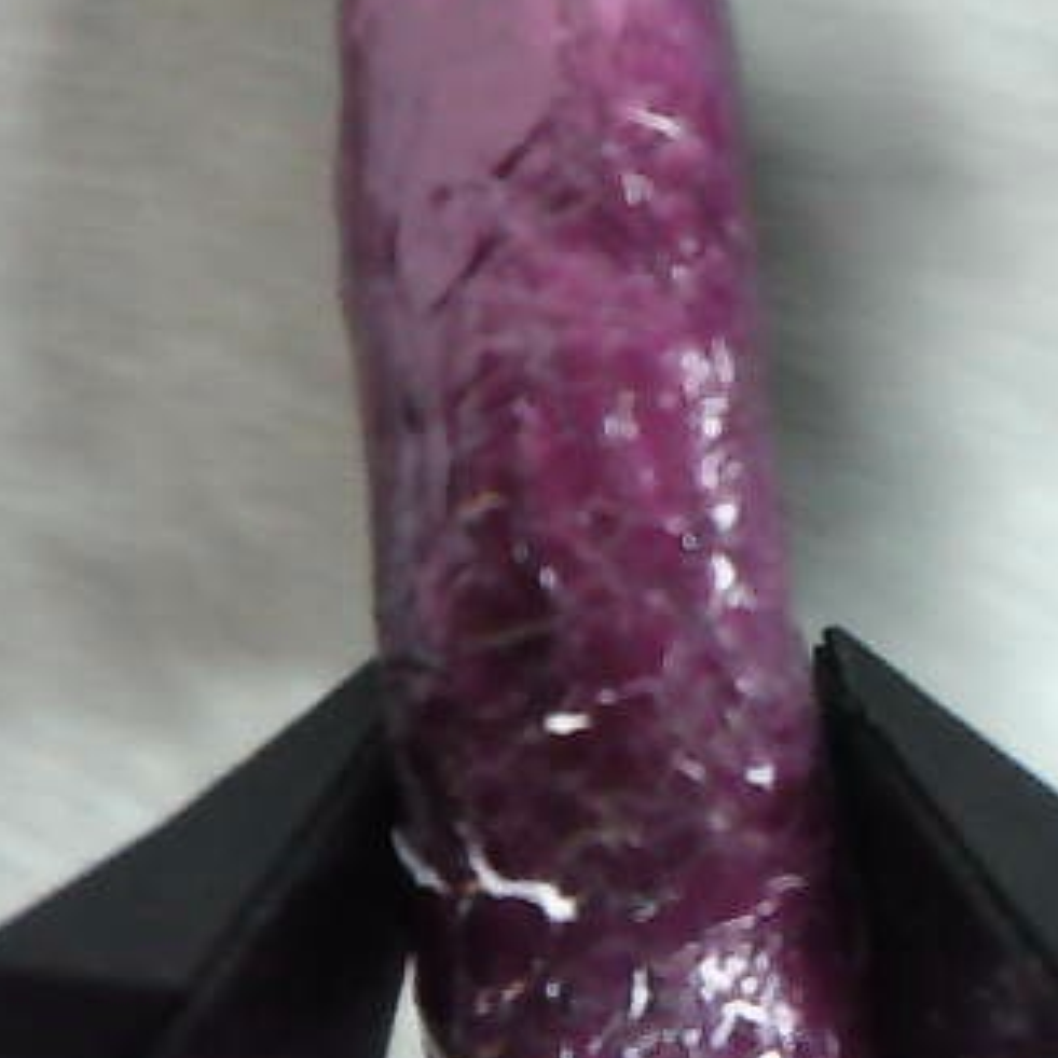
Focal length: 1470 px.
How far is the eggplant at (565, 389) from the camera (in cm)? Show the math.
Real size: about 2.6 cm
Edge pixels: (365, 417), (756, 363)
Size in the image = sqrt((756 - 365)^2 + (417 - 363)^2) = 395 px
Depth = focal length * real size / size in the image = 1470 * 2.6 / 395 = 9.7 cm
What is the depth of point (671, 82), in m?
0.09
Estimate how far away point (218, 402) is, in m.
0.14
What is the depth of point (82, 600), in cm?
13.9
